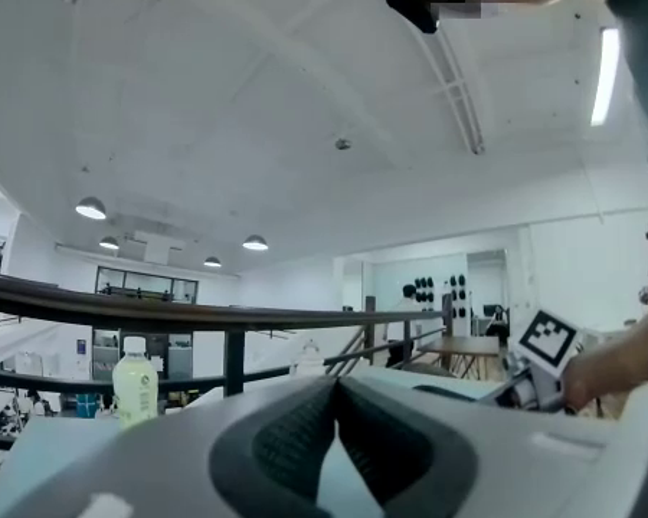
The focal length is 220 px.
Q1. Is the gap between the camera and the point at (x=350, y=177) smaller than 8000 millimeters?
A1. yep

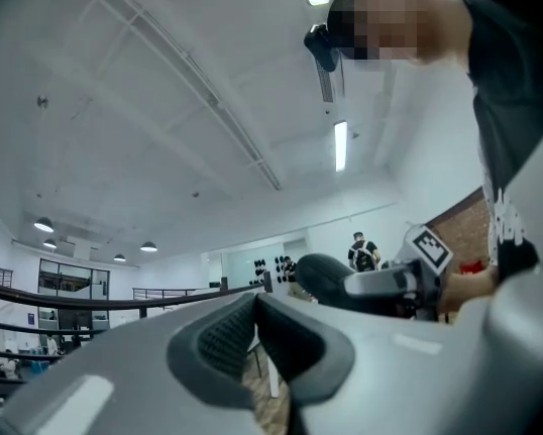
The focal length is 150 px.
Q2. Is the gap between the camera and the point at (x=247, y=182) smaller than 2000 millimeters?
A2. nope

